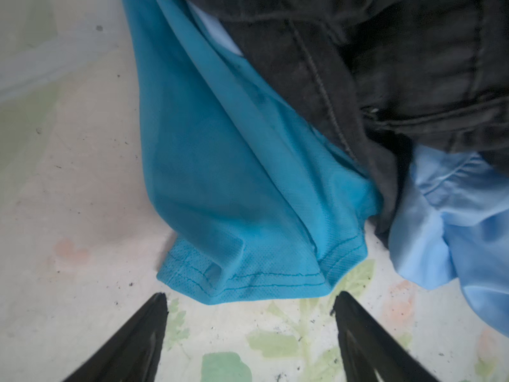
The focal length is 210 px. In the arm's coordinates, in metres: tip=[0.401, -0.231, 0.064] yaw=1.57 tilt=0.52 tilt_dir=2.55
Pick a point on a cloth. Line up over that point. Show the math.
Cloth: at (265, 199)
Where the gripper would land: (232, 272)
Error right in the picture: about 0.021 m
Error up in the picture: about 0.041 m
Picture right, in the arm's axes = (cos(yaw), sin(yaw)) = (cos(1.57), sin(1.57)) = (0.001, 1.000)
Picture up, in the arm's axes = (-sin(yaw), cos(yaw)) = (-1.000, 0.001)
Move = error right * picture right + error up * picture up = 0.021 * (0.001, 1.000) + 0.041 * (-1.000, 0.001) = (-0.041, 0.021) m
New position = tip + move = (0.401, -0.231) + (-0.041, 0.021) = (0.360, -0.210) m
Length of the move = sqrt((-0.041)^2 + 0.021^2) = 0.046 m
Lined up before the move (within 0.02 m)? 0.046 >= 0.02, so no
